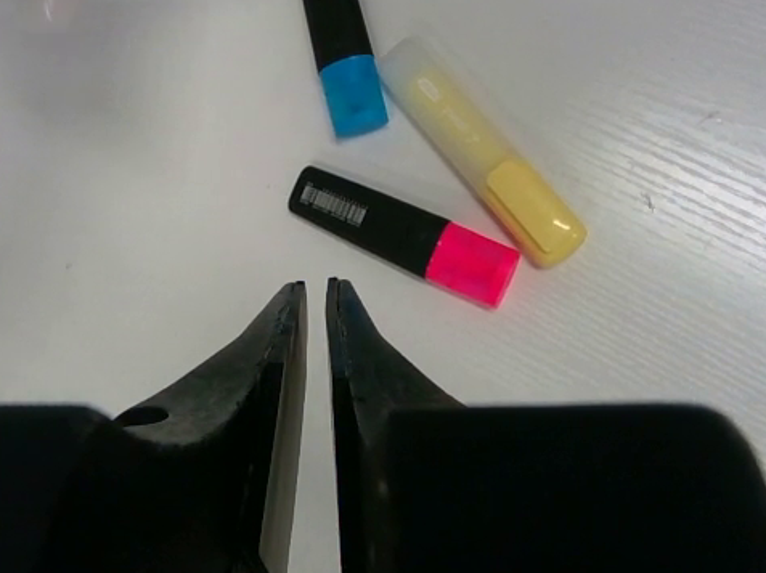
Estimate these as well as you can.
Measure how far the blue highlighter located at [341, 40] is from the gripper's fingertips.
17.3 centimetres
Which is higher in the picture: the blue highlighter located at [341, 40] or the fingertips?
the blue highlighter located at [341, 40]
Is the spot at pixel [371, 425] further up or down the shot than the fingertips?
down
